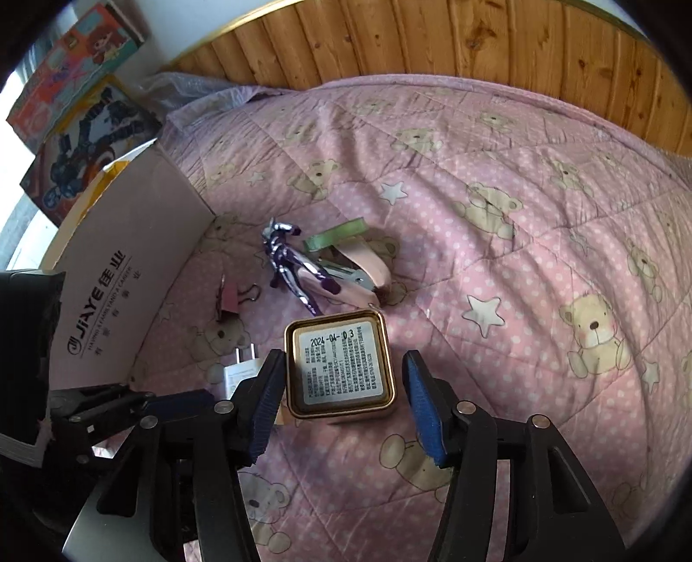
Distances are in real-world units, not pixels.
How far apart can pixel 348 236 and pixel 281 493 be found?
171 mm

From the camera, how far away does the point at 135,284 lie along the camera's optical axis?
0.193 meters

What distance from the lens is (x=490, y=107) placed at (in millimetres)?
275

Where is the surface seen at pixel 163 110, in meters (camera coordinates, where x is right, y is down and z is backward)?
(-0.536, -0.528, -0.526)

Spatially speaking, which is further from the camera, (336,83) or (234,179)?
(336,83)

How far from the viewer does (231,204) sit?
281 millimetres

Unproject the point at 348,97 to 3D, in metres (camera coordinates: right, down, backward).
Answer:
(0.010, -0.318, -0.367)

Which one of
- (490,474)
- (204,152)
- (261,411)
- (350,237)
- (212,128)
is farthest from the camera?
(212,128)

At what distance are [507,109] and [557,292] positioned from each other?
0.303m

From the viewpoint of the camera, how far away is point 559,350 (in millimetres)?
121

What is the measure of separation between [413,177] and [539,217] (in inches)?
4.69

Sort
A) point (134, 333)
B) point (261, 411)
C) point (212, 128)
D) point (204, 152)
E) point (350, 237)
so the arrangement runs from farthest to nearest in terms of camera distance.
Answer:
point (212, 128)
point (204, 152)
point (134, 333)
point (350, 237)
point (261, 411)

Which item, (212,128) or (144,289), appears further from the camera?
(212,128)

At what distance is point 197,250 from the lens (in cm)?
25.5

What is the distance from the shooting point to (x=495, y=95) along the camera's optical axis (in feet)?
0.955

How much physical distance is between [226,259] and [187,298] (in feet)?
0.178

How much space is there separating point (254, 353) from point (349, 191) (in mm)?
161

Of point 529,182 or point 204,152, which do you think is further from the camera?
point 204,152

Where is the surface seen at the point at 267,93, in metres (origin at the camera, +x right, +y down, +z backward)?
(-0.172, -0.444, -0.477)

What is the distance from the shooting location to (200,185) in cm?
33.7

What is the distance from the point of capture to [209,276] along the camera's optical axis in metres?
0.229

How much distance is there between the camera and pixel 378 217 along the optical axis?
21.0 cm

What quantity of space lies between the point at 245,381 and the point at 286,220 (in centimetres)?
17.5
